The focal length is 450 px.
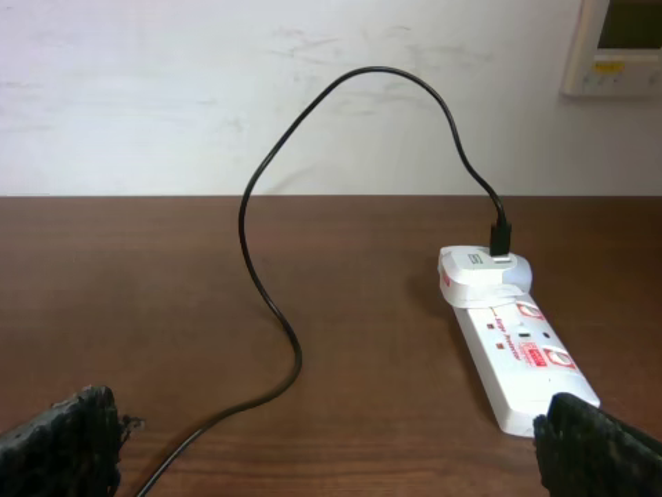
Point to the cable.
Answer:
[250,262]

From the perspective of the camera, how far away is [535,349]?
0.314 m

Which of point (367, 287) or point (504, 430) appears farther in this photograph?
point (367, 287)

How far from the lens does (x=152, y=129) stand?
22.28 inches

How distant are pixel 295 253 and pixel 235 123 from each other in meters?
0.200

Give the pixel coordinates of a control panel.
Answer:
[643,40]

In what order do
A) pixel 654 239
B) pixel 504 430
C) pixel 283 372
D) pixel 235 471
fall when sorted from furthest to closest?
1. pixel 654 239
2. pixel 283 372
3. pixel 504 430
4. pixel 235 471

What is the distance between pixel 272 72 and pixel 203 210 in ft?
0.626

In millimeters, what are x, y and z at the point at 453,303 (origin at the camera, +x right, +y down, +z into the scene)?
(100, 45, 366)

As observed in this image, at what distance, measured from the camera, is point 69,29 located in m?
0.508

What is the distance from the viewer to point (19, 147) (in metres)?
0.572

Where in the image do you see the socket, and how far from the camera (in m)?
(512, 344), 0.318 m

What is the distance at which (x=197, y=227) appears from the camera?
1.755ft

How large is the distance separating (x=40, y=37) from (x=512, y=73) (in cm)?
55.9

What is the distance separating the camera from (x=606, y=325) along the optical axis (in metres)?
0.383

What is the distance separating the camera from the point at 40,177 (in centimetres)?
59.3

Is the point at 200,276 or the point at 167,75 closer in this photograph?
the point at 200,276

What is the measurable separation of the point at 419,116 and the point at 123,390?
449mm

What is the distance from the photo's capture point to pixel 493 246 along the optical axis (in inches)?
14.52

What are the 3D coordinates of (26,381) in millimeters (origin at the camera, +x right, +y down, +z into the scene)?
(-219, 96, 321)
